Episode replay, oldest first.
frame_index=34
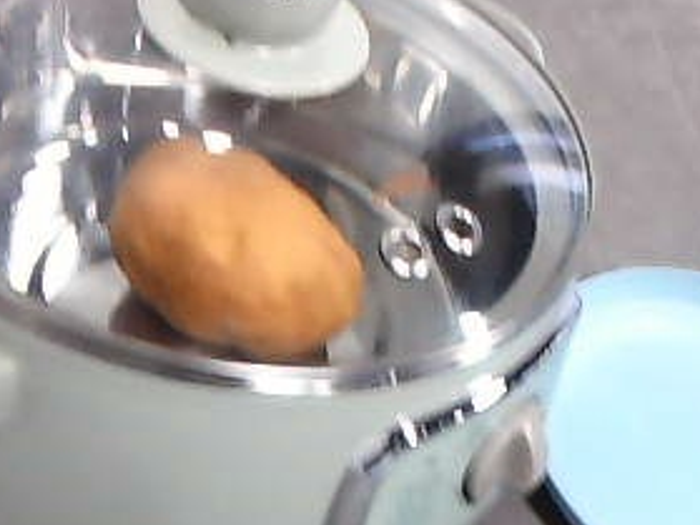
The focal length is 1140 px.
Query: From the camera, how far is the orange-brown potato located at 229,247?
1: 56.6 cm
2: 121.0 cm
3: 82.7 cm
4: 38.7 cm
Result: 4: 38.7 cm
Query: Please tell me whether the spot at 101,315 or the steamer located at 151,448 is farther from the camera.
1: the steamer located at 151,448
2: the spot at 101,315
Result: 2: the spot at 101,315
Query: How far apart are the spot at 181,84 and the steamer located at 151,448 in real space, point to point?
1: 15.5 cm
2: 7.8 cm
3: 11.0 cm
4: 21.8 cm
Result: 3: 11.0 cm
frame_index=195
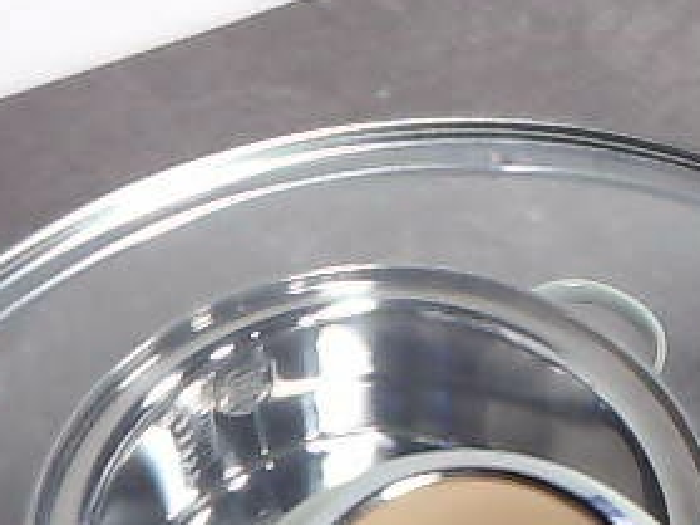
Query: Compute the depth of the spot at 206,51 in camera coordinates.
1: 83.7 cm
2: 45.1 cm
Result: 1: 83.7 cm
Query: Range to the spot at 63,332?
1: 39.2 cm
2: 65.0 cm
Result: 2: 65.0 cm
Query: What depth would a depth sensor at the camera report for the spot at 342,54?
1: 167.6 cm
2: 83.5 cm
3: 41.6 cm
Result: 2: 83.5 cm
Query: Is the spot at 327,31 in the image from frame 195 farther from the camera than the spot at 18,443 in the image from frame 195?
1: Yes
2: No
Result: 1: Yes
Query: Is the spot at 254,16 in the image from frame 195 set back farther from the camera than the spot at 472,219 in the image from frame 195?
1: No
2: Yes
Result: 2: Yes
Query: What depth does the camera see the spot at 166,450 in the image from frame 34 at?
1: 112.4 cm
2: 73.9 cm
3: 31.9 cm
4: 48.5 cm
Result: 3: 31.9 cm
